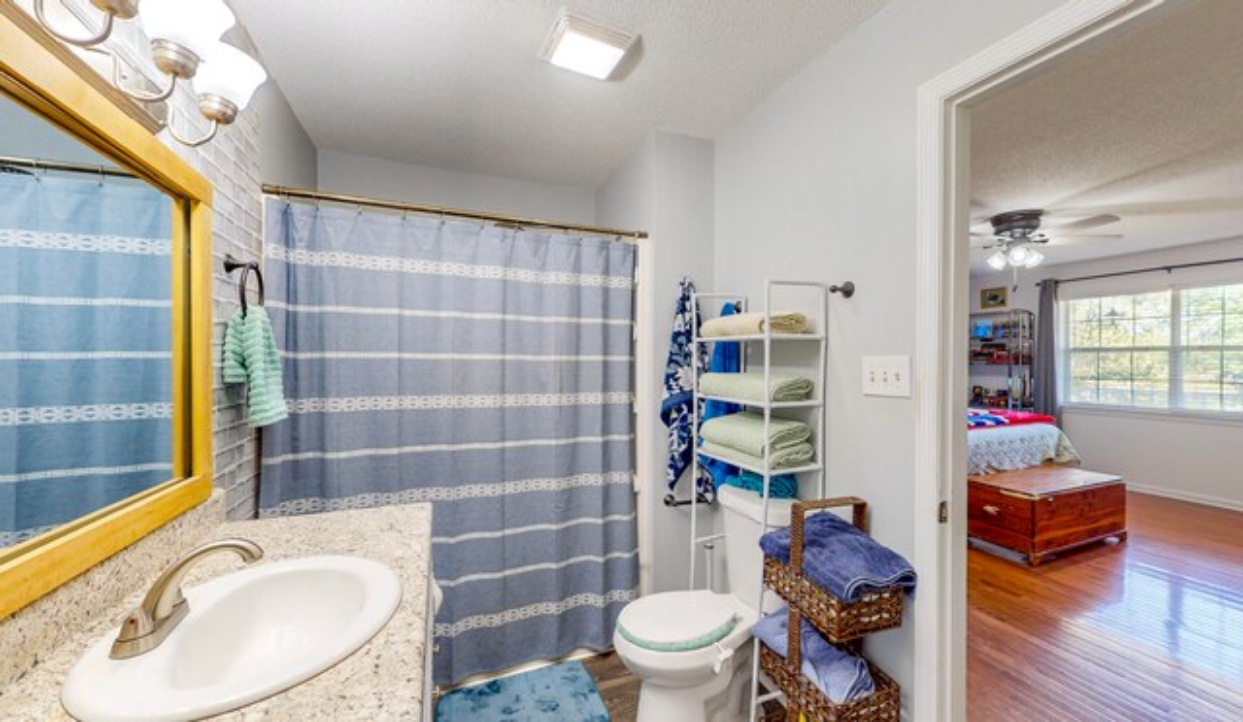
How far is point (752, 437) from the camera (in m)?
1.59
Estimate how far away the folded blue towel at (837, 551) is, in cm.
121.1
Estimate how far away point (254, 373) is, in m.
1.30
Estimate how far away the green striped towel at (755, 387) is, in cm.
157.2
